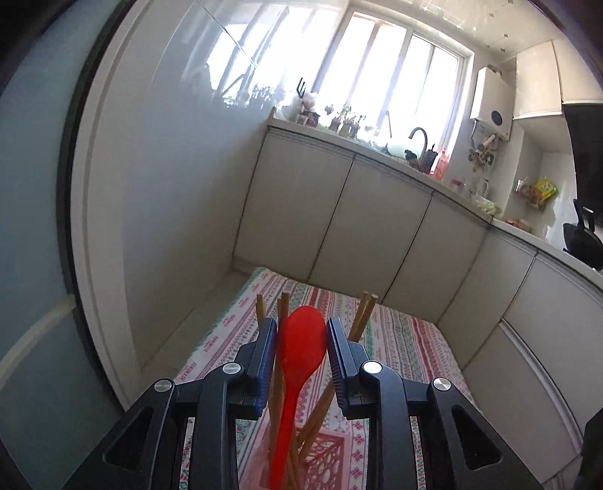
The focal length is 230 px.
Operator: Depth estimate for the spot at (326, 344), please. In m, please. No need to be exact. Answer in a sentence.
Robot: I'd estimate 0.12 metres.
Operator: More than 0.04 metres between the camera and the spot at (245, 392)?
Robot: yes
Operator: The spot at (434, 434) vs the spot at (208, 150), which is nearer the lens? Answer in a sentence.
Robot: Pretty sure it's the spot at (434, 434).
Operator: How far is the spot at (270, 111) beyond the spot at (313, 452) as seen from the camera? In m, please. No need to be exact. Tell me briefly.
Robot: 0.65 metres behind.
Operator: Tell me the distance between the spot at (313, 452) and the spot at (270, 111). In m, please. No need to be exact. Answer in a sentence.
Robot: The distance is about 1.09 metres.
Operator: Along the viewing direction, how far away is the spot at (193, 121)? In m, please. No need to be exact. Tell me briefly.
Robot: 0.41 metres, roughly.
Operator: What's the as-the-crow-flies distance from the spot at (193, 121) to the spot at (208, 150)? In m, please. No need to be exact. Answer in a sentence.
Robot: My estimate is 0.13 metres.
